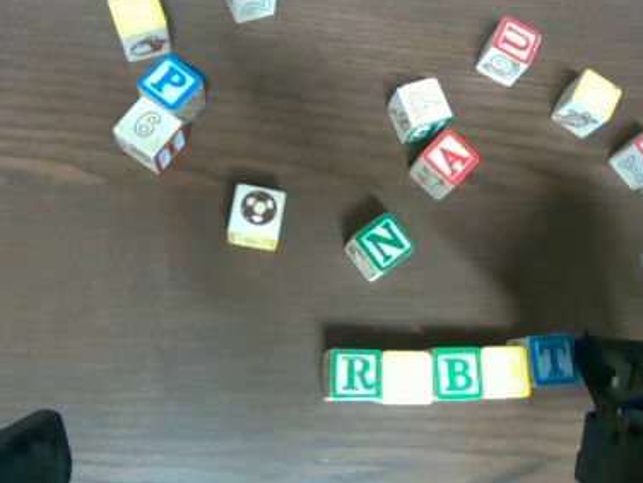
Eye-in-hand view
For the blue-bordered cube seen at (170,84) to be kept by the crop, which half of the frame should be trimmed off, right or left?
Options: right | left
right
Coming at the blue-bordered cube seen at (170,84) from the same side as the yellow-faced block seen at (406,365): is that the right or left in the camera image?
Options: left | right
right
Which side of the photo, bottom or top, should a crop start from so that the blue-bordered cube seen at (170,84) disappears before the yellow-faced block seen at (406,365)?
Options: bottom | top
top
